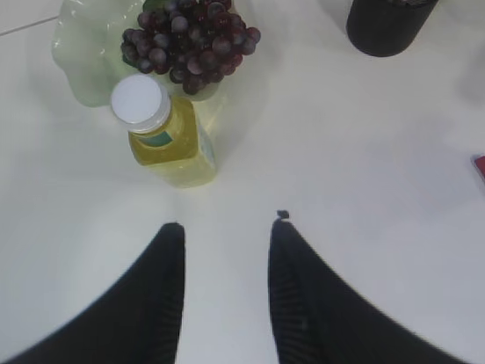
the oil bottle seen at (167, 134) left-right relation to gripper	left
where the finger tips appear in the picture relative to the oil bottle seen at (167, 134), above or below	below
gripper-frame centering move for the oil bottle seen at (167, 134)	left: 1.8 inches, down: 1.7 inches
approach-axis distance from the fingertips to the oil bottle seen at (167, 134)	8.7 inches
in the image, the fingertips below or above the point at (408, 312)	above
